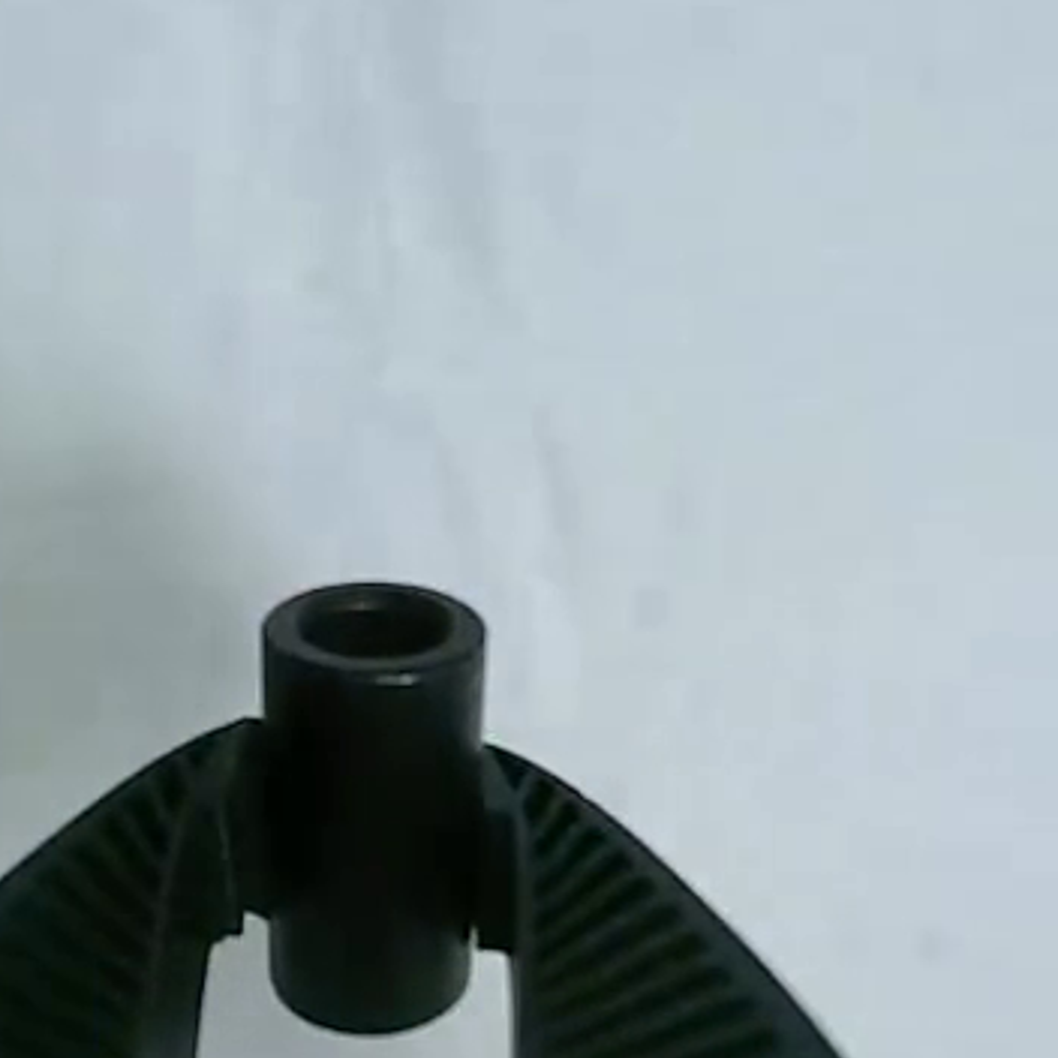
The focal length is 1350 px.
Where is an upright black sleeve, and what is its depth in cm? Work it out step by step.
Position in the image: (374, 798)
Endpoints: (384, 584), (384, 1035)
Size in pixels = 1035 - 584 = 451 px
Real size: about 4.4 cm
Depth = focal length * real size / size in pixels = 1350 * 4.4 / 451 = 13.2 cm
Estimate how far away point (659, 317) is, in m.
0.158
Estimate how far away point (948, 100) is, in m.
0.153
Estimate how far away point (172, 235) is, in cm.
15.8
